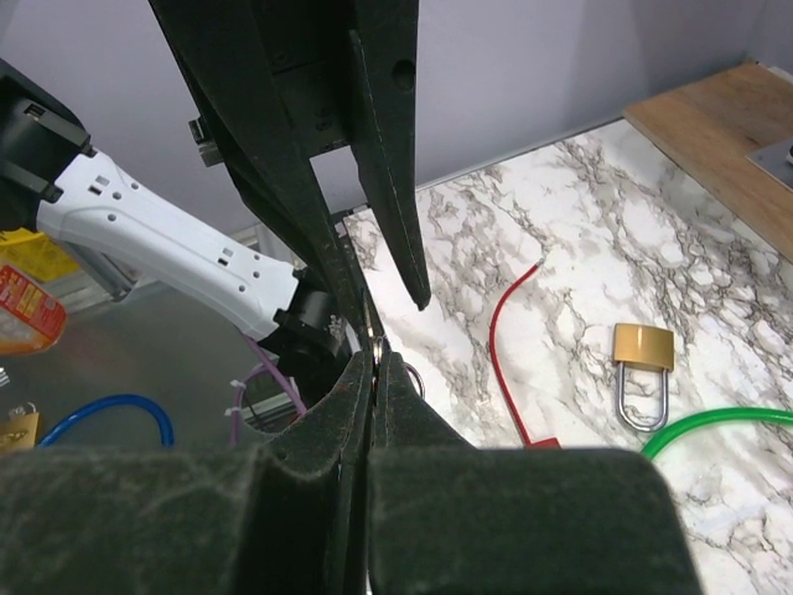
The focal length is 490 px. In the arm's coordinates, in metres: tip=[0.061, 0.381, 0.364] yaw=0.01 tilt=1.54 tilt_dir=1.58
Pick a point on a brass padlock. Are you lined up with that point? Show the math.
Brass padlock: pixel (646, 347)
Where the gripper would land, going straight down: (459, 570)
Gap right in the image ≈ 0.207 m
Gap up in the image ≈ 0.189 m
Image right, in the arm's axes = (cos(yaw), sin(yaw)) = (cos(0.01), sin(0.01)) = (1.000, 0.010)
Image up, in the arm's axes = (-sin(yaw), cos(yaw)) = (-0.010, 1.000)
Move = gap right × image right + gap up × image up = 0.207 × (1.000, 0.010) + 0.189 × (-0.010, 1.000) = (0.205, 0.191) m
New position = tip + move = (0.061, 0.381) + (0.205, 0.191) = (0.266, 0.572) m
Distance to move = √(0.205² + 0.191²) = 0.280 m
Lined up (within 0.02 m)? 0.280 ≥ 0.02, so no
